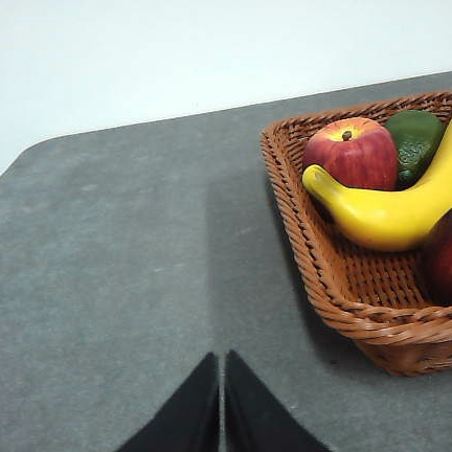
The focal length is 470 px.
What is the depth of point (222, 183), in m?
0.490
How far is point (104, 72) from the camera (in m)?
0.660
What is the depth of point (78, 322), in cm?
33.3
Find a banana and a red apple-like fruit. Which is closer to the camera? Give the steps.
Banana: pixel (380, 220), depth ~ 29.8 cm
Red apple-like fruit: pixel (355, 149), depth ~ 33.1 cm
Depths: 29.8 < 33.1
Closer to the camera: banana
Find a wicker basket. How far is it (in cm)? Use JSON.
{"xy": [364, 292], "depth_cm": 30.0}
